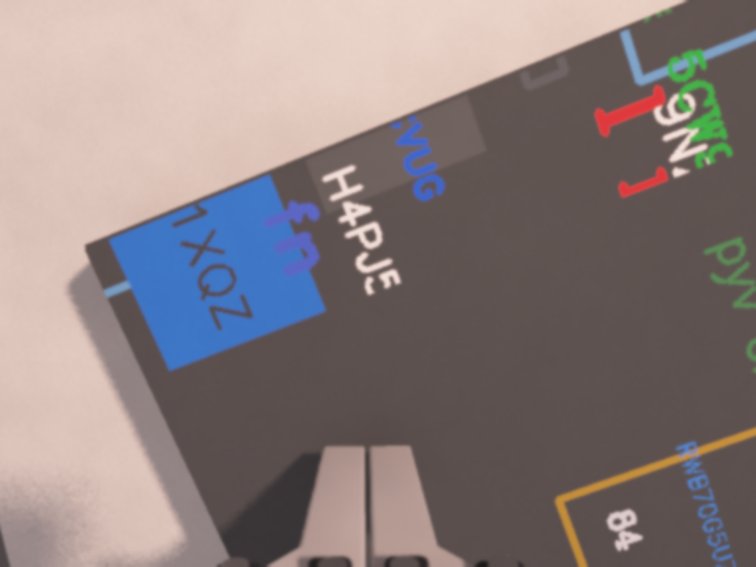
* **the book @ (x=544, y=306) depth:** 0.164 m
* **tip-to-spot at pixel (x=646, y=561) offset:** 0.069 m right; 0.026 m down; 0.010 m forward
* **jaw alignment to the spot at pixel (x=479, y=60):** 0.028 m right; 0.095 m up
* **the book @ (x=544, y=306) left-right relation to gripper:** right
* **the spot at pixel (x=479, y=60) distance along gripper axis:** 0.038 m
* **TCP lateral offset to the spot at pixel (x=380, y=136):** 0.003 m right
